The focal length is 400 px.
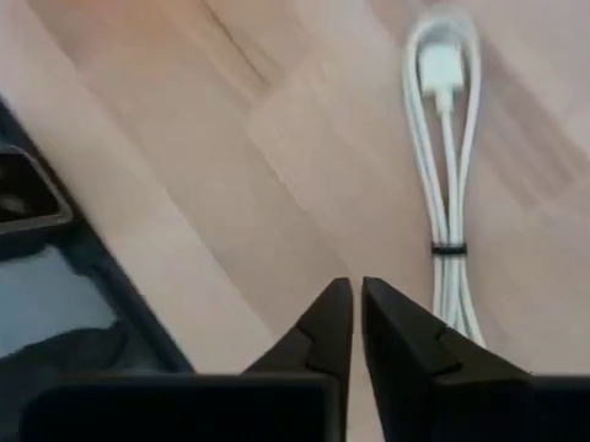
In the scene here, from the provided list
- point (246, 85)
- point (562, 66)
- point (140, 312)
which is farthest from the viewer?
point (140, 312)

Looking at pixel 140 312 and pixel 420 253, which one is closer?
pixel 420 253

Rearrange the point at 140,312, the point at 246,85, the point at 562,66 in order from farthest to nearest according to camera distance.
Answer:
the point at 140,312 > the point at 246,85 > the point at 562,66

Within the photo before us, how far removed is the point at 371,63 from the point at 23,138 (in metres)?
0.18

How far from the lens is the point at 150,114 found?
0.19 meters

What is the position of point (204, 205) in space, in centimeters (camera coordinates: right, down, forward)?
(-4.1, -0.7, 18.4)

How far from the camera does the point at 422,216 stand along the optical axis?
15.7 cm

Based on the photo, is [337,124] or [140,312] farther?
[140,312]

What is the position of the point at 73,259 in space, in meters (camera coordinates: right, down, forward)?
(-0.108, 0.019, 0.198)

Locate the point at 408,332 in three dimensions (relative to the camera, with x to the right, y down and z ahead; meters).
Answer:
(0.021, 0.020, 0.070)

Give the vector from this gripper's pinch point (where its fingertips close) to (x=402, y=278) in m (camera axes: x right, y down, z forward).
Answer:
(0.029, 0.004, 0.054)

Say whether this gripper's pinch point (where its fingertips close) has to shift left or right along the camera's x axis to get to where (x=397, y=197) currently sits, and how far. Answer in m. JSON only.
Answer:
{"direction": "right", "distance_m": 0.026}

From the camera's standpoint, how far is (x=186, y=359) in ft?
0.64

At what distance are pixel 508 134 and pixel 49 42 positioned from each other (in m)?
0.21

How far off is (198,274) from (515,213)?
0.14 meters

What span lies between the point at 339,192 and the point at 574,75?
96mm

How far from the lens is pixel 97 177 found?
0.655 ft

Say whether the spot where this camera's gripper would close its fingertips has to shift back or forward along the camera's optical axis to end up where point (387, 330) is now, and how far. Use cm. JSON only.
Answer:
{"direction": "back", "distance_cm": 3.1}

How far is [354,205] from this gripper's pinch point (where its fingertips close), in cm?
6.3

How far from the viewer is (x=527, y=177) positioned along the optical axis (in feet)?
0.47

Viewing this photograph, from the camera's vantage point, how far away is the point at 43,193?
187 millimetres

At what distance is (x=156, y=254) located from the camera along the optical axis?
0.19m

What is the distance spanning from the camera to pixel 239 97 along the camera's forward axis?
6.85 inches

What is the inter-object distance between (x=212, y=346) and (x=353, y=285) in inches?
3.00

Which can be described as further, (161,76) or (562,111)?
(161,76)

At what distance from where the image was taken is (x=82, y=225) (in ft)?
0.66

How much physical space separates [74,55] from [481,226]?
0.20 metres
